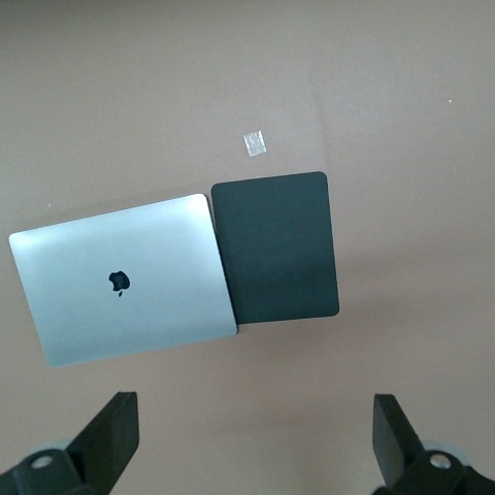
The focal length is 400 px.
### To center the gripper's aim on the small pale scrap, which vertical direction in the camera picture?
up

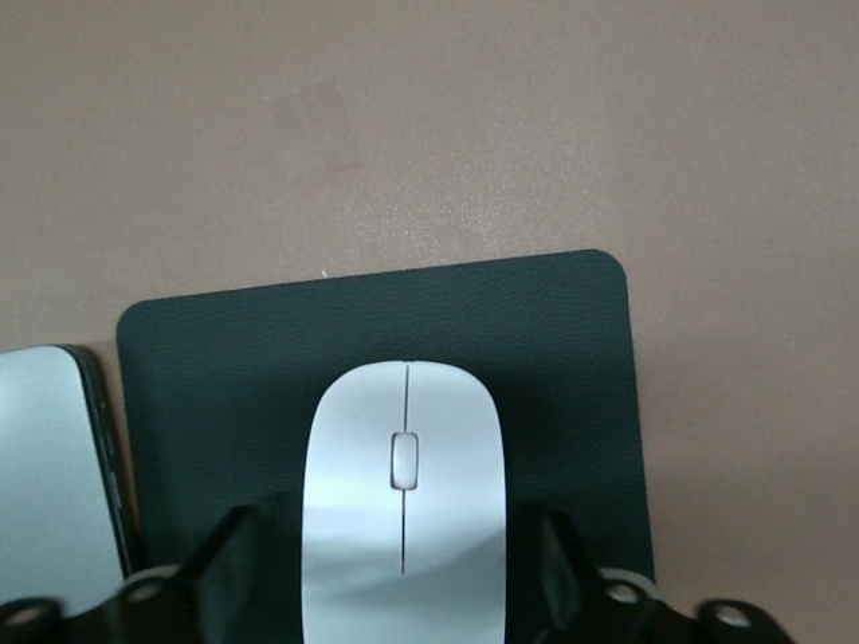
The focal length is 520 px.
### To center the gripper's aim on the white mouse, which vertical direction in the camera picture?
up

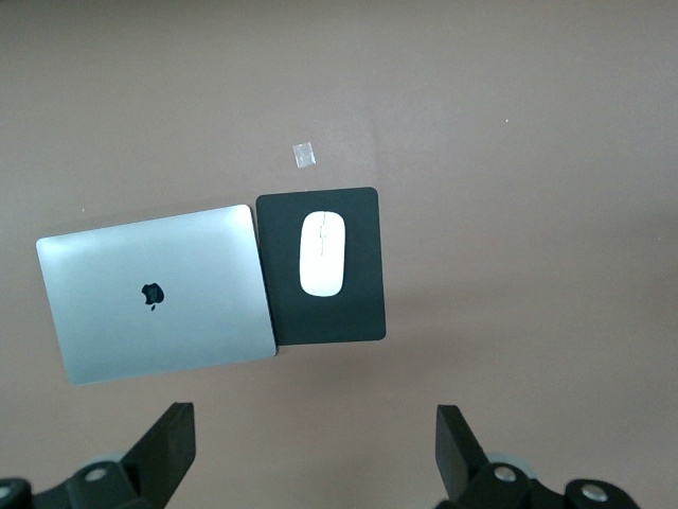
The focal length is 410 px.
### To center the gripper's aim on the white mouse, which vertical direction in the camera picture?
up

